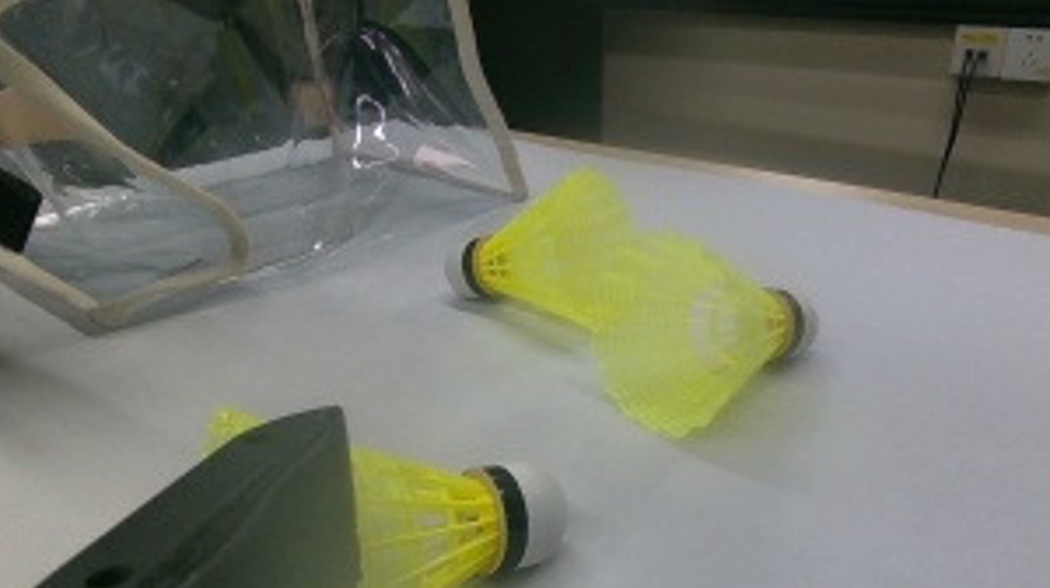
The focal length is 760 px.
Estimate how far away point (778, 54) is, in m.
1.50
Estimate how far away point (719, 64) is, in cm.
158.8
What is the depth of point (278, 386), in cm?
27.7
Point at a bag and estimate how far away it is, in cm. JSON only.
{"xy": [225, 106], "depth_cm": 36.1}
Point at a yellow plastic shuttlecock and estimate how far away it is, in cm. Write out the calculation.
Position in the image: (694, 327)
Edge pixels: (606, 383), (744, 275)
Size in the image = sqrt((744 - 606)^2 + (383 - 275)^2) = 175 px
Real size ≈ 6.0 cm
Depth = focal length * real size / size in the image = 760 * 6.0 / 175 = 26.1 cm
